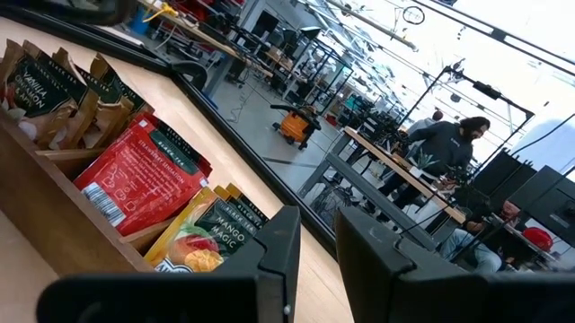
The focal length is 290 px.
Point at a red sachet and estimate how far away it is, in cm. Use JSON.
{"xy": [142, 179], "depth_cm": 19.0}
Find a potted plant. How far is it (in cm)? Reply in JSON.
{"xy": [422, 160], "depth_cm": 253.2}
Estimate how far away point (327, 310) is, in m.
0.295
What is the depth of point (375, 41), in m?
4.070
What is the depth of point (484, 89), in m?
3.183
